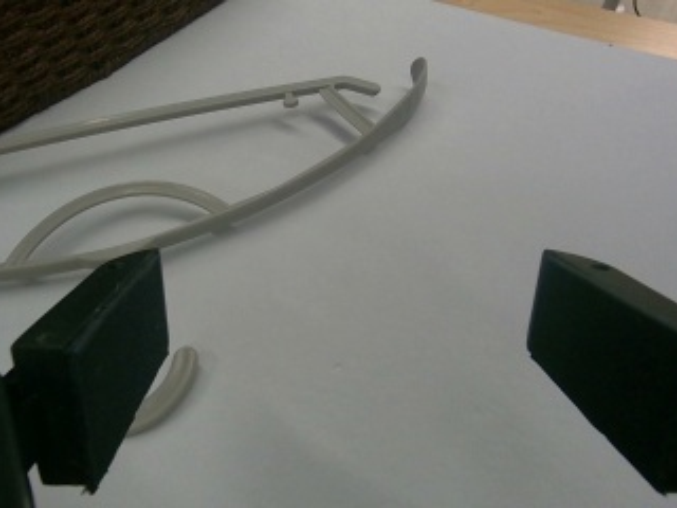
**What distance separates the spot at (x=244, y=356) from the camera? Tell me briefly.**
Around 8.1 inches.

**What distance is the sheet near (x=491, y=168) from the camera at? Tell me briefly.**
About 11.1 inches from the camera.

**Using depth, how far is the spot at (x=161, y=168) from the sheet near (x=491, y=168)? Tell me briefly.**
Straight line: 7.9 inches.

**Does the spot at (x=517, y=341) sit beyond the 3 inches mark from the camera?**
Yes.

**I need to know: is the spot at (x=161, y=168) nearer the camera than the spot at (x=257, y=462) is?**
No.

